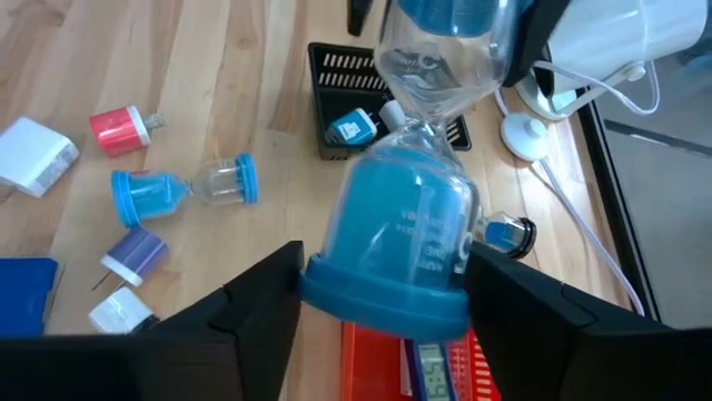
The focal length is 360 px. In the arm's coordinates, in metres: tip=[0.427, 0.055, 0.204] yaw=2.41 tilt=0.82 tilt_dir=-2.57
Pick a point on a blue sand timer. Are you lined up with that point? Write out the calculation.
Blue sand timer: at (406, 241)
Where the gripper would land if it went straight down: (389, 259)
Error right in the picture ≈ -0.009 m, ignoring height (the point only appears right of the landing spot because of the viewpoint)
Error up in the picture ≈ -0.005 m, ignoring height (the point only appears above the landing spot because of the viewpoint)
Picture right, in the arm's axes = (cos(yaw), sin(yaw)) = (cos(2.41), sin(2.41)) = (-0.744, 0.668)
Picture up, in the arm's axes = (-sin(yaw), cos(yaw)) = (-0.668, -0.744)
Move = error right × picture right + error up × picture up = -0.009 × (-0.744, 0.668) + (-0.005) × (-0.668, -0.744) = (0.010, -0.002) m
Goal = tip + move = (0.427, 0.055) + (0.010, -0.002) = (0.437, 0.053) m
Distance to move = √(0.010² + (-0.002)²) = 0.010 m
Lined up (within 0.02 m)? 0.010 < 0.02, so yes
